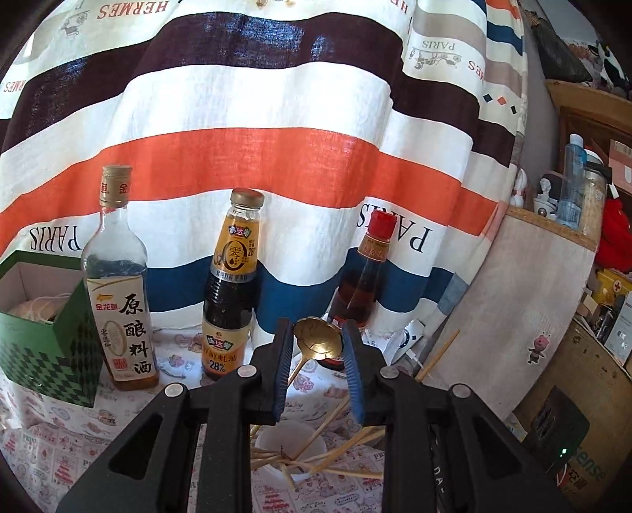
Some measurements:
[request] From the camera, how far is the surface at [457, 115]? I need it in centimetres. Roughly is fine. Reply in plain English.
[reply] Estimated at 23 centimetres.
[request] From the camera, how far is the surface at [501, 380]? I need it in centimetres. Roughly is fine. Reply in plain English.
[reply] Estimated at 26 centimetres.
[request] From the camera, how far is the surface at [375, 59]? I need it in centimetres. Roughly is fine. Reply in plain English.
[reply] Estimated at 15 centimetres.
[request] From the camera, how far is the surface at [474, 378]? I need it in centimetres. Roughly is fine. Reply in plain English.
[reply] Estimated at 30 centimetres.
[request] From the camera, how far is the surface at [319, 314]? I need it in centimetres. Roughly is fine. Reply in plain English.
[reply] Estimated at 28 centimetres.
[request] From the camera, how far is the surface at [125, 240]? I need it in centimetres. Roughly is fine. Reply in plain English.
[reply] Estimated at 17 centimetres.
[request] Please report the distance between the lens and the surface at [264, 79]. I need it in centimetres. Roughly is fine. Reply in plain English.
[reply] Somewhere near 18 centimetres.
